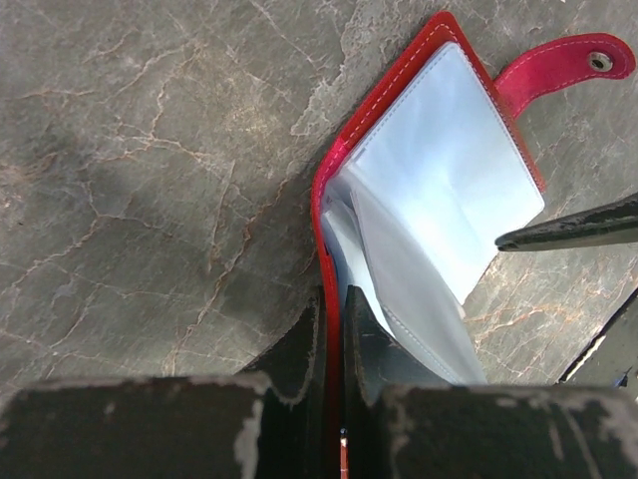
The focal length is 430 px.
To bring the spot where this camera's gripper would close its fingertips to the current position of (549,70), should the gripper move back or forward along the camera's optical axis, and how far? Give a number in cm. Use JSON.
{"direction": "forward", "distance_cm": 2.6}

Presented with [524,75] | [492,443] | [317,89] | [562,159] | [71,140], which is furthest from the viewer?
[562,159]

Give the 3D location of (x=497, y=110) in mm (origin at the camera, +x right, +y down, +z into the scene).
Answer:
(72, -52, 169)

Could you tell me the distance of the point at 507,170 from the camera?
18.3cm

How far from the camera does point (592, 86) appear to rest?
198 mm

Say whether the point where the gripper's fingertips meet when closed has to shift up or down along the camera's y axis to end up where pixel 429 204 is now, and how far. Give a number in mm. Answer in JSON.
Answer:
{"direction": "up", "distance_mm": 33}

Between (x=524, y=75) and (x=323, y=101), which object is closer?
(x=323, y=101)

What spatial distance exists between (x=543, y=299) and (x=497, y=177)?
3.85 inches

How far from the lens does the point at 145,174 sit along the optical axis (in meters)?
0.122

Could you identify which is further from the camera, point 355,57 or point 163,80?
point 355,57

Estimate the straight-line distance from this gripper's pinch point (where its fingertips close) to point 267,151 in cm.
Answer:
5.3

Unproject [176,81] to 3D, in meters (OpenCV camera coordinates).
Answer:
(-0.038, -0.042, 0.118)

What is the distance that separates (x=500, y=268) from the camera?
0.210 metres

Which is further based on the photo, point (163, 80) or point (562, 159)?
point (562, 159)

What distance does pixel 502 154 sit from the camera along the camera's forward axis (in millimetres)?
178

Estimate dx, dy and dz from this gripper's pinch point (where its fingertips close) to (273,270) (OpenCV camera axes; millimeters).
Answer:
(-22, -8, 2)

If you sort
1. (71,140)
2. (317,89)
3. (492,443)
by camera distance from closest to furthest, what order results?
(492,443)
(71,140)
(317,89)

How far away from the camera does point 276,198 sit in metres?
0.142

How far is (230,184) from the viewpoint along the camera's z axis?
0.439 ft

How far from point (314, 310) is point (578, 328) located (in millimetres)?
231

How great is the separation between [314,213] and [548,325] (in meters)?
0.183

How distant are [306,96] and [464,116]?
65mm

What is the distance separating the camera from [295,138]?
13.8 centimetres

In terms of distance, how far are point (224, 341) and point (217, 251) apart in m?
0.034

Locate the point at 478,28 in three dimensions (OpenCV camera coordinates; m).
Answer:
(0.060, -0.079, 0.157)

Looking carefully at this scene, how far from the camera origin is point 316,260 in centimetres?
15.7

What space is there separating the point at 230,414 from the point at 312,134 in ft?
0.388
